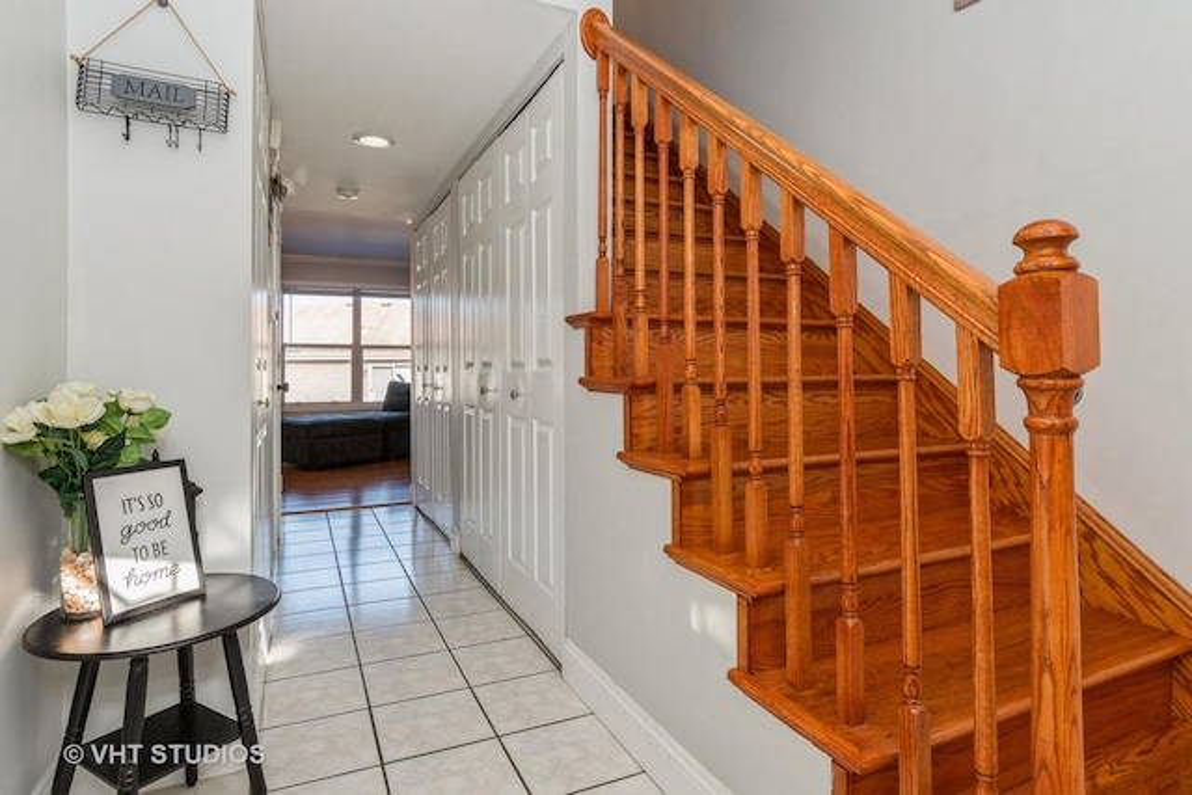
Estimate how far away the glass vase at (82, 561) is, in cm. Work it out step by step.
Endpoints: (72, 504), (85, 619)
Actual size ≈ 23.9 cm
Apparent size = √((85 - 72)² + (619 - 504)²) = 116 px
Focal length ≈ 640 px
Depth = focal length · actual size / apparent size = 640 · 23.9 / 116 = 131.9 cm
